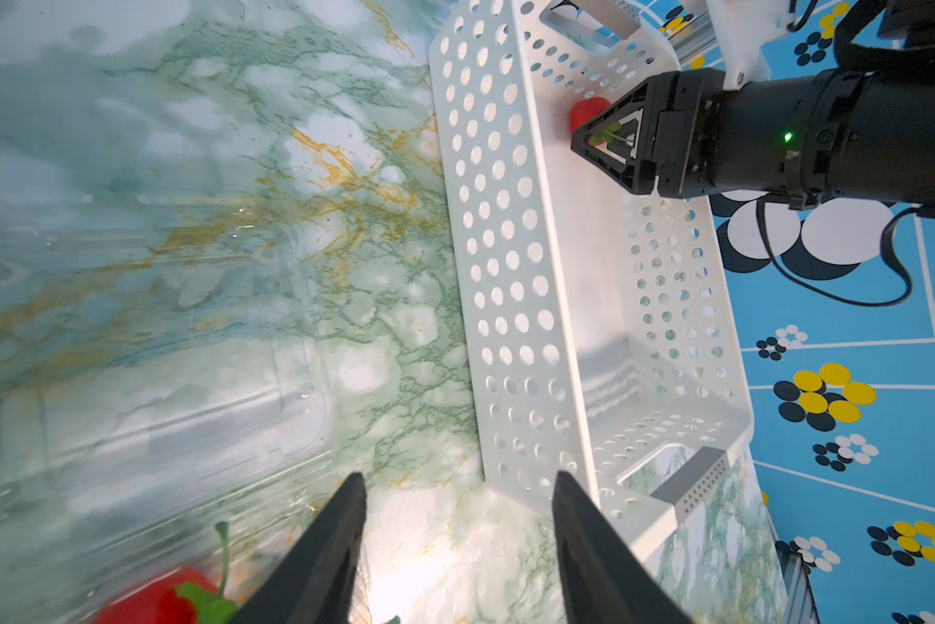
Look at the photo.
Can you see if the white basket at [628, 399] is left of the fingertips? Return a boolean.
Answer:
false
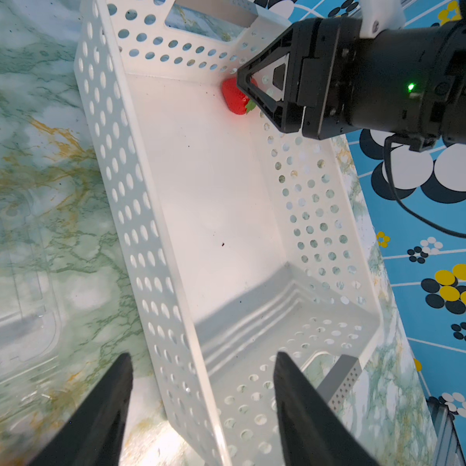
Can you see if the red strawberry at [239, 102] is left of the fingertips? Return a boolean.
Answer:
false
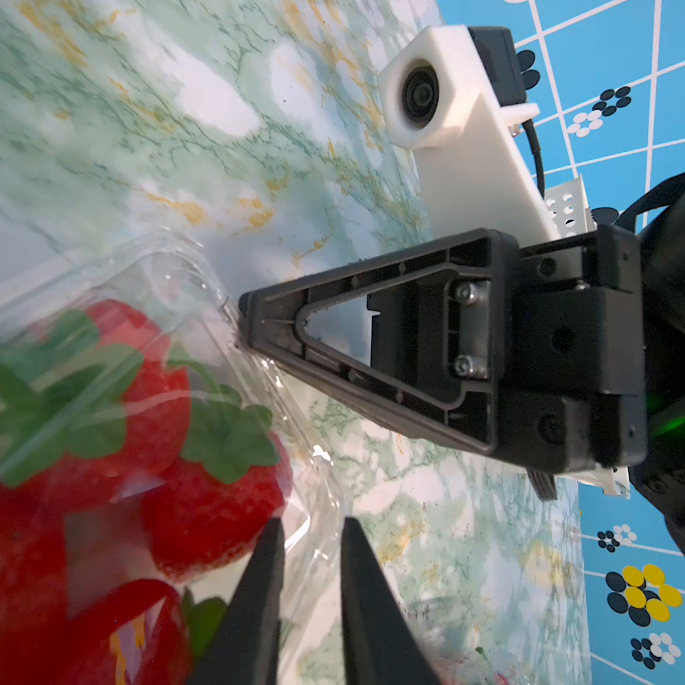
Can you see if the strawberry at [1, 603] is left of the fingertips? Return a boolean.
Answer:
true
